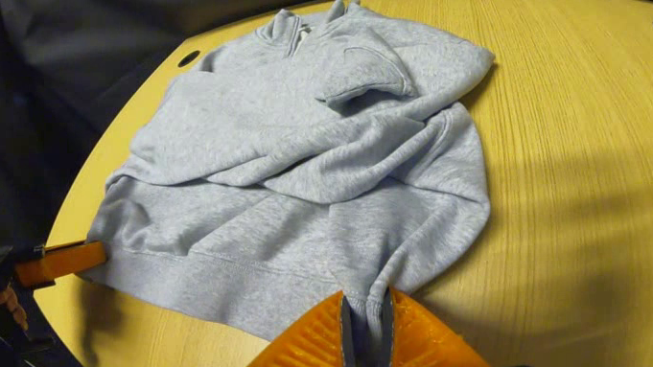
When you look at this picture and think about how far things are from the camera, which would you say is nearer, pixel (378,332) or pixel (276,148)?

Pixel (378,332).

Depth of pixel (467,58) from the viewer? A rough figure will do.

9 in.

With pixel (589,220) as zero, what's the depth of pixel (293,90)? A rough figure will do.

6 in.

